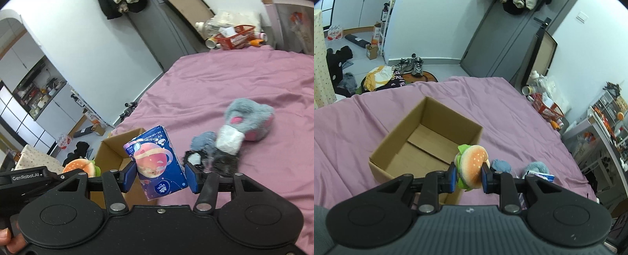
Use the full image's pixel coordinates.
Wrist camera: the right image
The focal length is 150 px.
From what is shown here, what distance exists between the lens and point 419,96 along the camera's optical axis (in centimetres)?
43.6

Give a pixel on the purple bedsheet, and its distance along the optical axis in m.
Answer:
(510, 117), 0.571 m

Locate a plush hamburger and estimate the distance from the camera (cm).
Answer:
(473,166), 13.2 cm

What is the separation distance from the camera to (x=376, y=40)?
1.17 meters

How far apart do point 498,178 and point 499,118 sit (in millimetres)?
452

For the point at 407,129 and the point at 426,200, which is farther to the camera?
the point at 407,129

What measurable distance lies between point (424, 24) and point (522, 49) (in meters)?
0.93

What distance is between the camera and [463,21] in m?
1.20

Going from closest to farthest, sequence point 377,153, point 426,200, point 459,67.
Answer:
point 426,200
point 377,153
point 459,67

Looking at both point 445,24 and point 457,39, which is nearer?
point 445,24

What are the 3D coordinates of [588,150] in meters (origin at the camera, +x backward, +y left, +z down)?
(-0.775, -0.845, 0.139)

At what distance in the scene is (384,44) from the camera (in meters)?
1.09

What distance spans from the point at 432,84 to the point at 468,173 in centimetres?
43.5

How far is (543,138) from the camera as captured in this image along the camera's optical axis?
0.59 m

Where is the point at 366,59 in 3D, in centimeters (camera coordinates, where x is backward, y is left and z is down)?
(-106.1, 102.9, -72.0)

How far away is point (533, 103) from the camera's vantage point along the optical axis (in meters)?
0.83

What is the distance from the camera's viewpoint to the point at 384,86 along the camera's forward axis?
81.7 cm

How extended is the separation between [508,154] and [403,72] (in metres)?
1.18

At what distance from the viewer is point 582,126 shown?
2.006ft
